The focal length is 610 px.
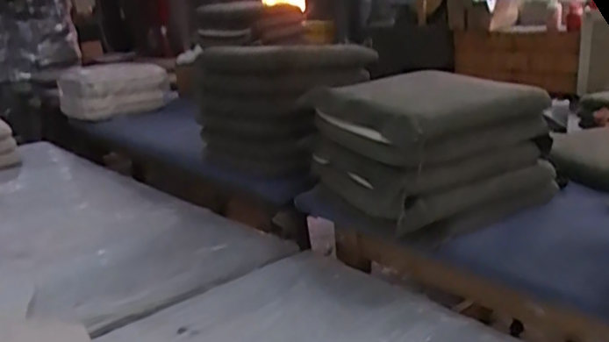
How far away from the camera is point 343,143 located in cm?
139.0

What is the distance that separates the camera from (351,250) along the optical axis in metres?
1.586

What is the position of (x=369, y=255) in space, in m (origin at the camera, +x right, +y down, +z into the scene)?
(0.170, 0.220, 1.579)

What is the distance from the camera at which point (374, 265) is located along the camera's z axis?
157.6 centimetres

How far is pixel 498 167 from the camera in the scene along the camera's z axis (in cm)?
133.1

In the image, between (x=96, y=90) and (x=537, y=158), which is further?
(x=96, y=90)

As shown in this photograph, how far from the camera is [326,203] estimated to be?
1629 mm

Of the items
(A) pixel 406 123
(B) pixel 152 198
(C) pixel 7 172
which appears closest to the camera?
(A) pixel 406 123

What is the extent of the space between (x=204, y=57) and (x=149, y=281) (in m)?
0.635

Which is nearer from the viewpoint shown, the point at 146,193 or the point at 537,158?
the point at 537,158

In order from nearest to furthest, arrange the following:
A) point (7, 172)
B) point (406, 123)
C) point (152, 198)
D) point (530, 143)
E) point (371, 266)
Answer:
1. point (406, 123)
2. point (530, 143)
3. point (371, 266)
4. point (152, 198)
5. point (7, 172)

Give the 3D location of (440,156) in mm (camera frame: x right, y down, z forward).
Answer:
(272, -29, 1222)

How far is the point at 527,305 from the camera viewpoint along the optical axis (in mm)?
1212

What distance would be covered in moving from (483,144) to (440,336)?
407 mm

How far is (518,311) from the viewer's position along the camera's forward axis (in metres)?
1.233

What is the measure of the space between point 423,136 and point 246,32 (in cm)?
150.9

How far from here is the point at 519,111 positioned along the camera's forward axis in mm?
1304

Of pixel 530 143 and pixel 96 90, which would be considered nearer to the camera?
pixel 530 143

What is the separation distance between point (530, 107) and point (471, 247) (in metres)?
0.335

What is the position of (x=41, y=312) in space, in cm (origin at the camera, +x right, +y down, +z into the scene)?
(-60.7, 32.8, 140.7)

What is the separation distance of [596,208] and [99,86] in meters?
2.006

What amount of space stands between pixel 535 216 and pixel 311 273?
1.794 ft

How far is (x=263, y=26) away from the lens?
246.7 centimetres
